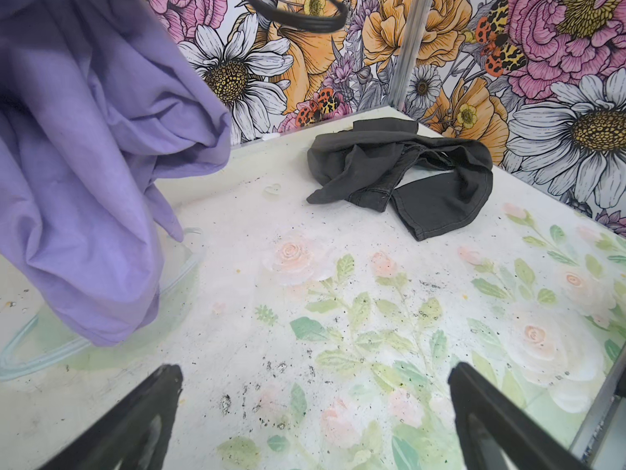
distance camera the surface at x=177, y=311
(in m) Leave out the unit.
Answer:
0.384
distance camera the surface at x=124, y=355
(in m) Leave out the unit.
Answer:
0.344
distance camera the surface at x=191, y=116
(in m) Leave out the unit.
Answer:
0.221
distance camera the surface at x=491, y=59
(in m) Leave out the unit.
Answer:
0.670
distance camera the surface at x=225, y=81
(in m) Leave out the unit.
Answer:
0.590
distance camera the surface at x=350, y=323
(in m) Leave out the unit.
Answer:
0.388
